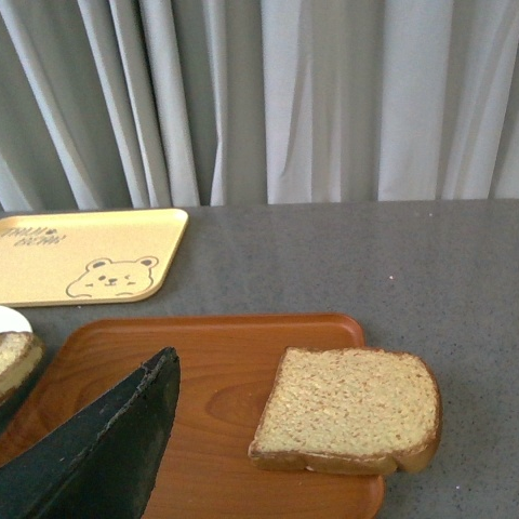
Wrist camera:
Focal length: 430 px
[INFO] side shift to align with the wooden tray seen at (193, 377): Left by 132 mm.
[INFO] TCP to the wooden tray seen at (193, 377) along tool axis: 224 mm.
